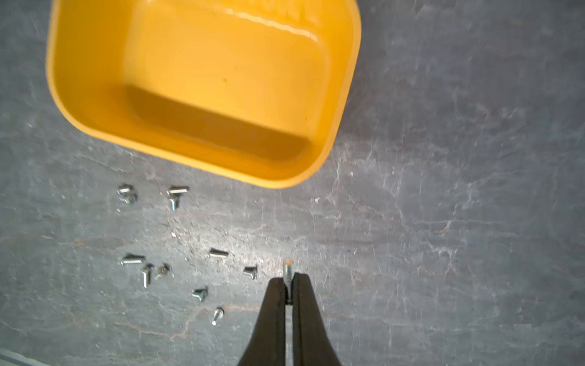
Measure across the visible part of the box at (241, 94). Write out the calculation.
Physical size: about 24.4 cm
Edges: (51, 94), (348, 94)
Size in the image = 348 - 51 = 297 px
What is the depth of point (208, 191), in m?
0.241
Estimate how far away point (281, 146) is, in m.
0.231
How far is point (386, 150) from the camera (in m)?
0.230
